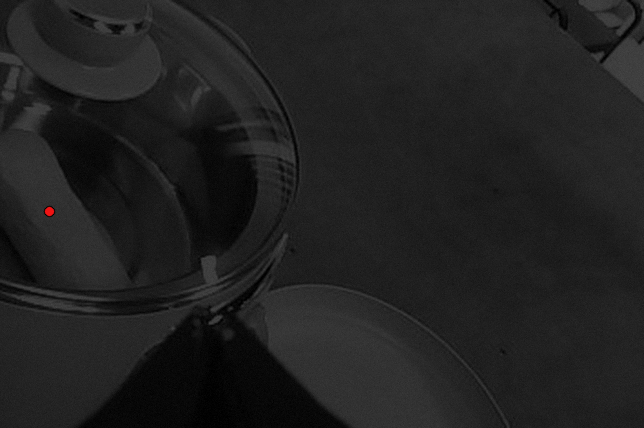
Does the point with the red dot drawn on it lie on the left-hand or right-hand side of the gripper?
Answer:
left
